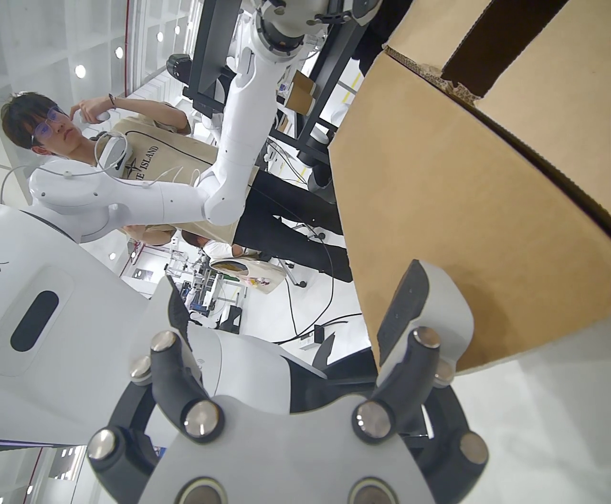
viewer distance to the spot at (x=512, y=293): 8.1 cm
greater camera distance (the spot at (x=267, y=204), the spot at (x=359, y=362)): The spot at (x=267, y=204)
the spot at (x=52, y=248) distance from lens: 26.7 cm
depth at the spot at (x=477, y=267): 9.7 cm
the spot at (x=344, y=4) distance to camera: 22.2 cm
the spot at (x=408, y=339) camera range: 7.1 cm
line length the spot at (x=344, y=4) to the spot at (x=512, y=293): 31.3 cm
